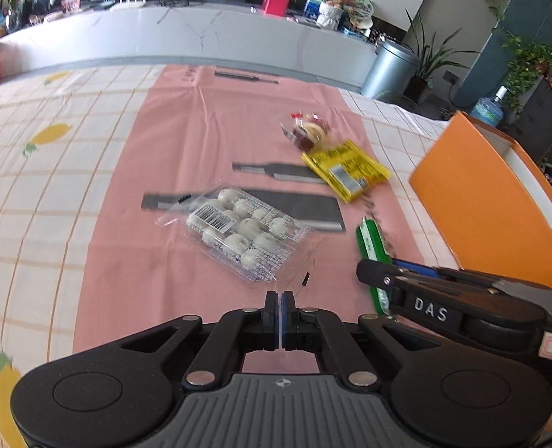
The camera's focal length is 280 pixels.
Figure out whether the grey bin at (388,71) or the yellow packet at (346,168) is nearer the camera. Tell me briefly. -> Pretty sure it's the yellow packet.
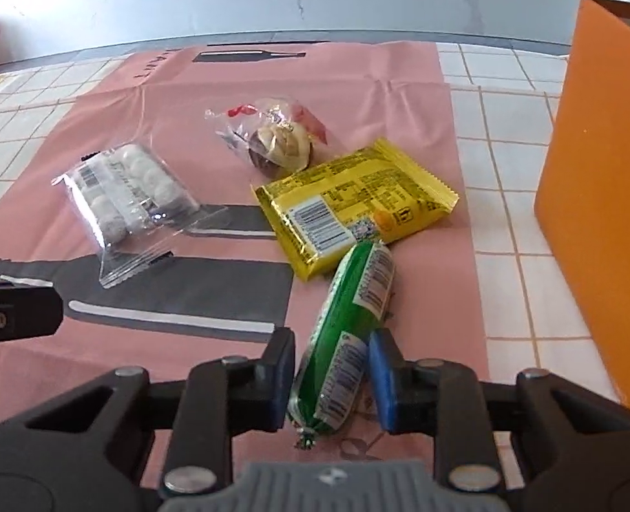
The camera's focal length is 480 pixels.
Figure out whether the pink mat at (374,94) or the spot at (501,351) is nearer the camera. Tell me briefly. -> Pretty sure it's the spot at (501,351).
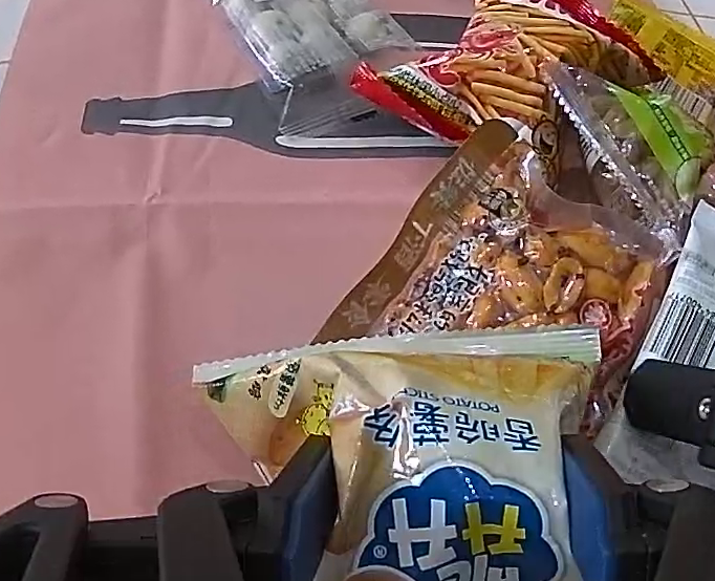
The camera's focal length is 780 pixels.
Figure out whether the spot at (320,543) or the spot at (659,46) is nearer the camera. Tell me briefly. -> Pretty sure it's the spot at (320,543).
